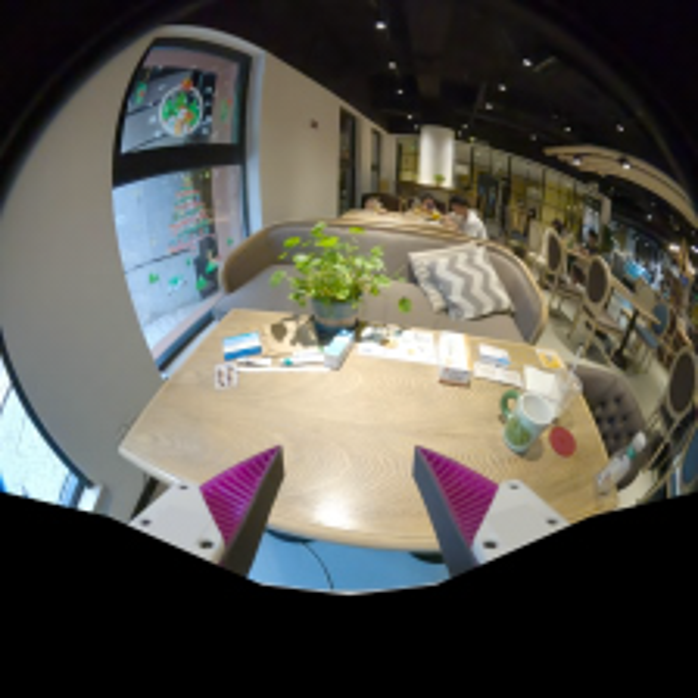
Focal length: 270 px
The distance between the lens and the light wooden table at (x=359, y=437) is 499 millimeters.
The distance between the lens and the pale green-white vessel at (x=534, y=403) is 462 millimeters.
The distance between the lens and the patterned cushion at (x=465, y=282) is 1319 millimeters.
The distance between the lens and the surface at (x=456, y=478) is 113 millimeters.
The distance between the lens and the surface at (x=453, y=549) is 74 millimeters.
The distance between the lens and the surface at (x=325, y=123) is 2321 millimeters.
